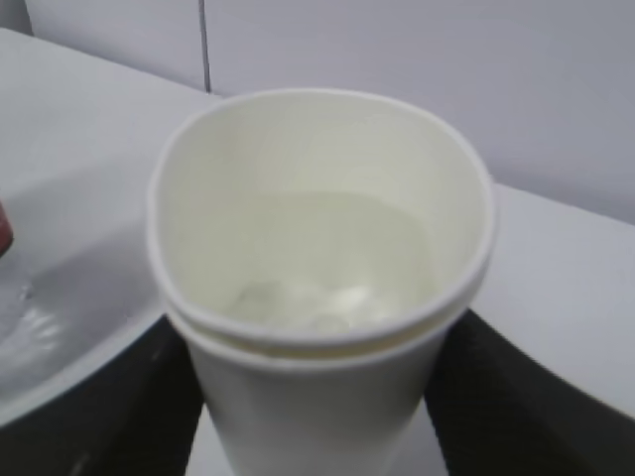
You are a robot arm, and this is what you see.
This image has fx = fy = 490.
> is pixel (220, 229) closer than 20 cm to the camera
yep
> Distance of pixel (339, 246) relative to pixel (334, 52)? No need to be exact.
approx. 30 cm
> I'm trying to tell which is farther from the camera, pixel (483, 121) or pixel (31, 335).
pixel (483, 121)
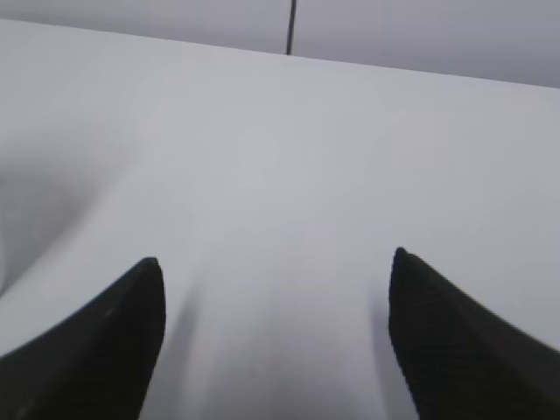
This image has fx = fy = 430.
> is pixel (531, 219) closer than 10 cm to the camera
nope
> Distance of pixel (72, 17) relative to pixel (323, 308)? No need to be exact.
approx. 34 cm
> I'm trying to tell which is farther from the camera, pixel (323, 308) or pixel (180, 228).
pixel (180, 228)
